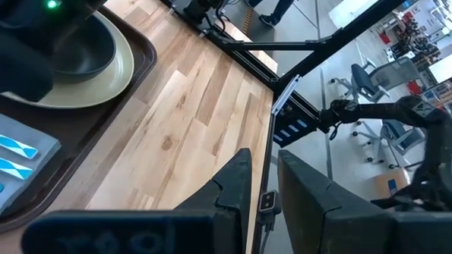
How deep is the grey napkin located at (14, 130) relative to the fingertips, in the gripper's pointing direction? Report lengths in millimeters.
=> 213
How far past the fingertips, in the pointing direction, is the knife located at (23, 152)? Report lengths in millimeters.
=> 197
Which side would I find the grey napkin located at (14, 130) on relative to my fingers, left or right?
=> left
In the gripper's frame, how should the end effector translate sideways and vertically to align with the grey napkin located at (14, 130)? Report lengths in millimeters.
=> left by 329 and down by 73
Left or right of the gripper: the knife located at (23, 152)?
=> left
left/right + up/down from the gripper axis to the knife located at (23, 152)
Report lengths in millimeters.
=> left by 311 and down by 99
